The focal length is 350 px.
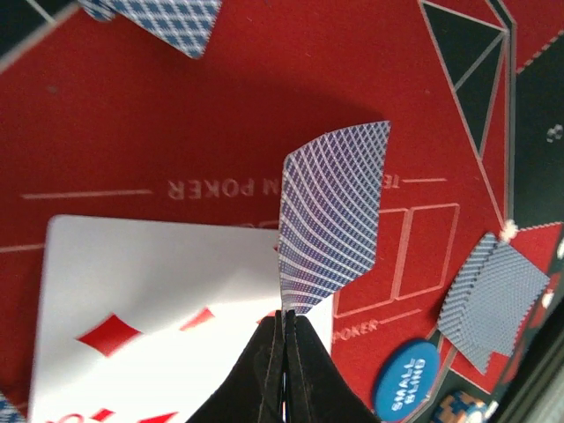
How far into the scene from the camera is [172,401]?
4.34 inches

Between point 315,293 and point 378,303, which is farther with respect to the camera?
point 378,303

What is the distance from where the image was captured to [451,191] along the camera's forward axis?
16.5cm

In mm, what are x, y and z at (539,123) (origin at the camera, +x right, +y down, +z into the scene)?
(142, -50, 190)

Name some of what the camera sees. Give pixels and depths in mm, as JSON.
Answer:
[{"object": "face-up diamond card", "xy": [151, 292], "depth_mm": 99}, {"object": "blue small-blind disc", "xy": [405, 382], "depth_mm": 182}, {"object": "red felt mat", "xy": [133, 115], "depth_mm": 88}, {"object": "single card", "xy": [334, 221], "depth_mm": 119}]

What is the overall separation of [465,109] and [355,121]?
2.56 inches

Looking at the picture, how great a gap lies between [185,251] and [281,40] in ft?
0.225

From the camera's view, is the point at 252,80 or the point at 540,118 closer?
the point at 252,80

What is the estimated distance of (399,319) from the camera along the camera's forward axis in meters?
0.170

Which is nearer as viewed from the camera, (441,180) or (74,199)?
(74,199)

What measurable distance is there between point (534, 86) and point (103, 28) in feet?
0.654

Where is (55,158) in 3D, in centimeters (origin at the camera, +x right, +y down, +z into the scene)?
(-5.4, -1.3, 8.2)

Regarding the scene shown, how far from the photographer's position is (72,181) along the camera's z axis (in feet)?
0.278

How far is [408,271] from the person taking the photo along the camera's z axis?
163 mm

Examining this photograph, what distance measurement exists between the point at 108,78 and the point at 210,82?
0.083ft

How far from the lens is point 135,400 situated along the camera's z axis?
0.340 ft

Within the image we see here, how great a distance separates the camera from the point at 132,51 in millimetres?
84

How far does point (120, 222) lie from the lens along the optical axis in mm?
92
